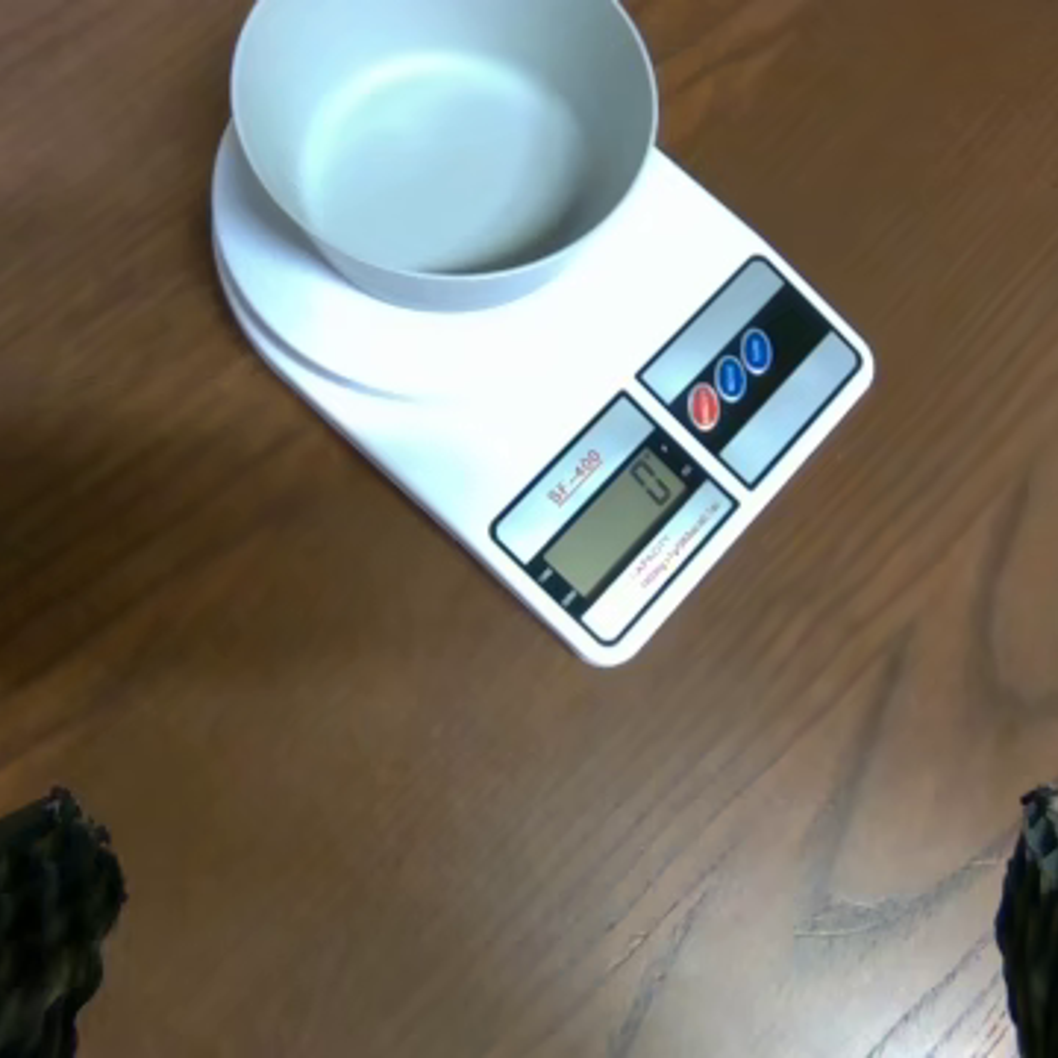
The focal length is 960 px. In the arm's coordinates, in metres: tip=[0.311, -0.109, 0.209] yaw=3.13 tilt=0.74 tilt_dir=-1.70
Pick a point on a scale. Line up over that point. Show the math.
Scale: at (595, 421)
Spot straight below the gripper: (490, 823)
Gap right in the picture ≈ 0.031 m
Gap up in the picture ≈ 0.128 m
Picture right, in the arm's axes = (cos(yaw), sin(yaw)) = (cos(3.13), sin(3.13)) = (-1.000, 0.012)
Picture up, in the arm's axes = (-sin(yaw), cos(yaw)) = (-0.012, -1.000)
Move = gap right * picture right + gap up * picture up = 0.031 * (-1.000, 0.012) + 0.128 * (-0.012, -1.000) = (-0.033, -0.128) m
Goal = tip + move = (0.311, -0.109) + (-0.033, -0.128) = (0.278, -0.237) m
Distance to move = sqrt((-0.033)^2 + (-0.128)^2) = 0.132 m
Lined up to begin with (within 0.02 m)? 0.132 >= 0.02, so no
